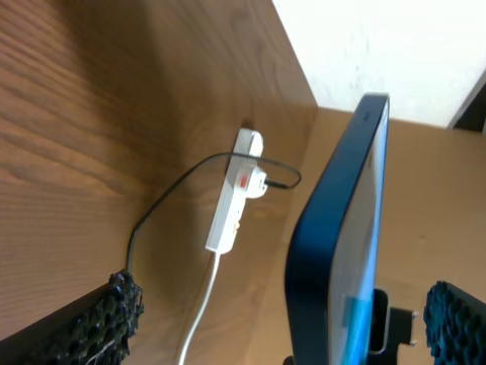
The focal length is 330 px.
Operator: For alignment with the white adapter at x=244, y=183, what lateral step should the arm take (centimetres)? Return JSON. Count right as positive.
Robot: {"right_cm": -6.1}
